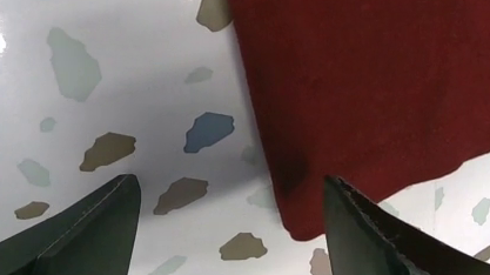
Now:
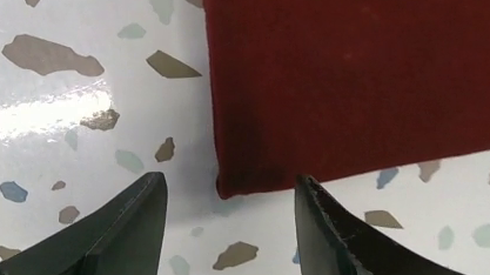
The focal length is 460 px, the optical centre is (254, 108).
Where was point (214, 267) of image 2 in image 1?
[81, 168]
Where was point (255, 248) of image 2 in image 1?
[132, 139]
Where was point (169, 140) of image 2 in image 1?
out of view
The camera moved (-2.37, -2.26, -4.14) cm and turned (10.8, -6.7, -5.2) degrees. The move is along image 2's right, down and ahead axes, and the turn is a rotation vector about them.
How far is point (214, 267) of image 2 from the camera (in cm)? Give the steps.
Match in image 1: (81, 168)
Lens distortion: small
Corrected for the turn = (81, 168) rotated by (-10.8, 6.7, 5.2) degrees = (126, 242)
Parallax in x = 126 − 214 = -88 px
Pixels from centre = 126 − 254 = -128 px
Depth = (focal length × move right − pixels from centre × move ahead) / parallax = (460 × (-2.37) − (-128) × (-4.14)) / (-88) = (-1090.2 − 529.92) / (-88) = -1620.12 / (-88) = 18.4 cm
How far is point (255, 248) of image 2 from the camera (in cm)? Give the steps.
Match in image 1: (132, 139)
Lens distortion: small
Corrected for the turn = (132, 139) rotated by (-10.8, 6.7, 5.2) degrees = (179, 217)
Parallax in x = 179 − 255 = -76 px
Pixels from centre = 179 − 254 = -75 px
Depth = (focal length × move right − pixels from centre × move ahead) / parallax = (460 × (-2.37) − (-75) × (-4.14)) / (-76) = (-1090.2 − 310.5) / (-76) = -1400.7 / (-76) = 18.4 cm
